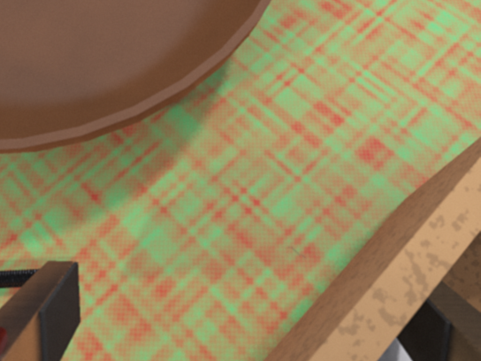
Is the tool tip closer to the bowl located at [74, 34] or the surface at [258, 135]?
surface at [258, 135]

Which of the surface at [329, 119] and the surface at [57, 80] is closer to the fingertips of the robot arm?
surface at [329, 119]

